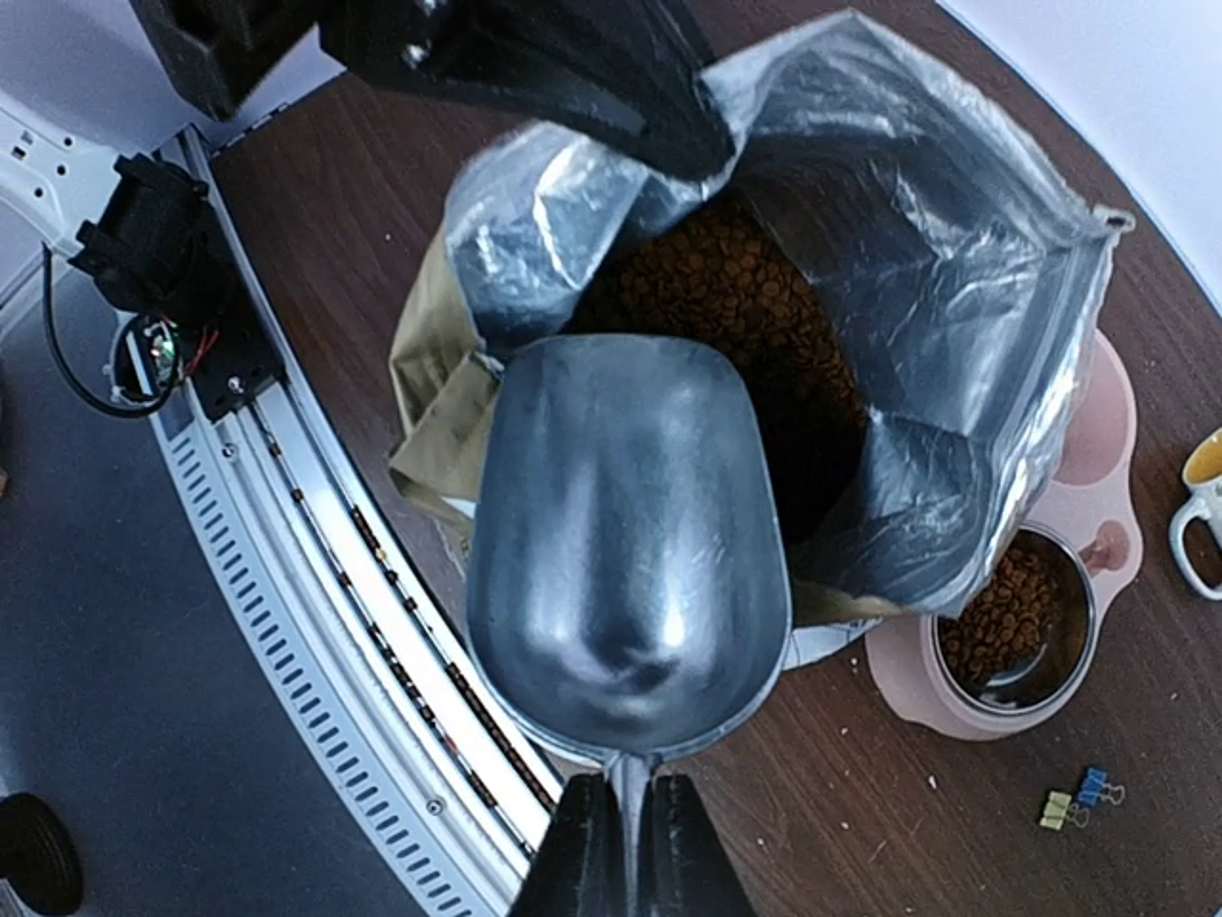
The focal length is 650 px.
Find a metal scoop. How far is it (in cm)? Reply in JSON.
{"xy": [631, 583], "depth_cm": 11.5}
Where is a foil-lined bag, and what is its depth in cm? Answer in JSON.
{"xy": [957, 266], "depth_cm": 15.6}
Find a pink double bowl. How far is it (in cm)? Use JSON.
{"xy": [1083, 520], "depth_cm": 33.9}
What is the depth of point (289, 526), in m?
0.387
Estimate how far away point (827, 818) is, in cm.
34.7
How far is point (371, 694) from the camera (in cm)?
36.3
